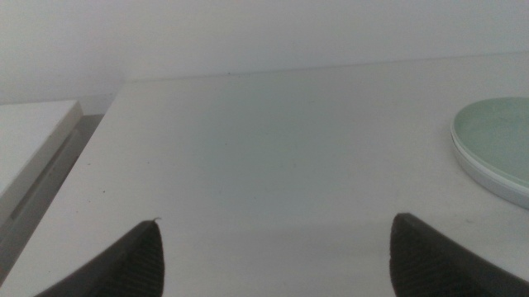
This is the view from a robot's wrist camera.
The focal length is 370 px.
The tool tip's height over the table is 13.9 cm.
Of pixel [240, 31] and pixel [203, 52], pixel [203, 52] is lower.
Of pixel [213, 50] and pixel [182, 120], pixel [213, 50] is higher.
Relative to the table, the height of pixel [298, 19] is 7.9 cm.
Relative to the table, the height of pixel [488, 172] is 2.3 cm.
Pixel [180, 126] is 0.0 cm above the table.
